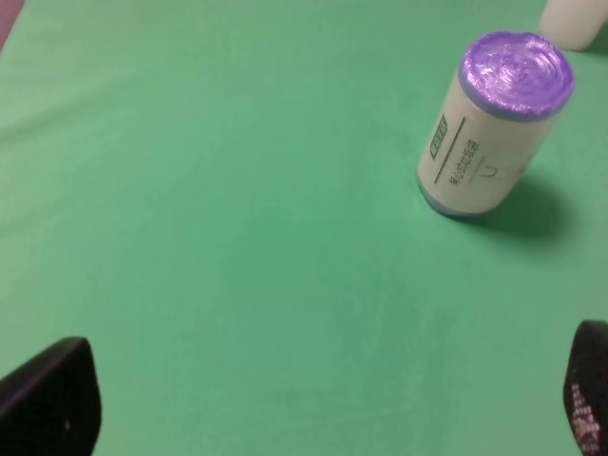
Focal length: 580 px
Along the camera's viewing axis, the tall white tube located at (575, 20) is 18.8 inches out.
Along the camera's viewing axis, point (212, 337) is 14.1 inches out.
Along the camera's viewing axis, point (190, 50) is 18.9 inches out.
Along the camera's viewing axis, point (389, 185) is 16.7 inches out.
